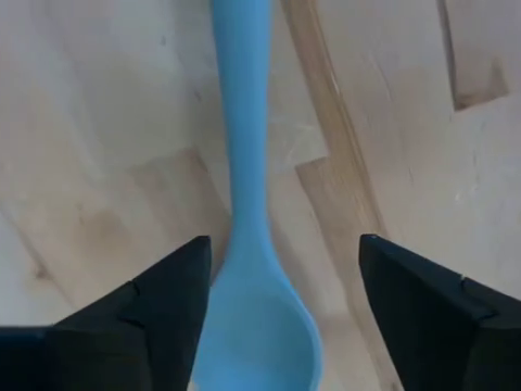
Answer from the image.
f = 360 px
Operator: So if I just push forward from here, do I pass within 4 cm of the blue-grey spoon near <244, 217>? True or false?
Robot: true
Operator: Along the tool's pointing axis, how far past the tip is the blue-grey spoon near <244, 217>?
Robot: 23 mm
